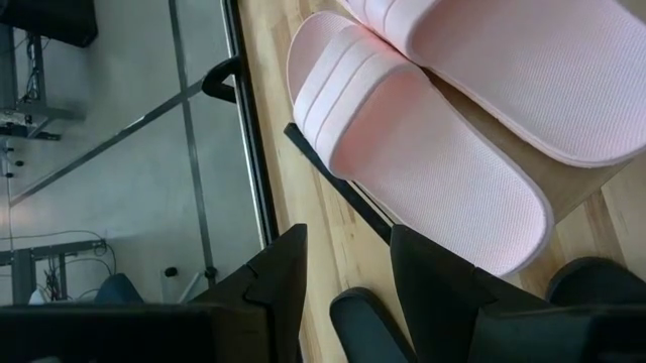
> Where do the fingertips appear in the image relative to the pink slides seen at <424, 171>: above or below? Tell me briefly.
The fingertips appear below the pink slides seen at <424, 171> in the image.
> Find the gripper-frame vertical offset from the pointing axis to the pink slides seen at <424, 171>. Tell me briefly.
Shift 0.8 inches down.
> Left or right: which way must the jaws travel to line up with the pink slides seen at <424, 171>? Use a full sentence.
Compared with the jaws, the pink slides seen at <424, 171> are off to the right.
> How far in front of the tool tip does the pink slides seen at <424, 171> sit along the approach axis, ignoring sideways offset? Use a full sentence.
Moving straight along its axis, the tool tip reaches the level of the pink slides seen at <424, 171> after 5.5 inches.
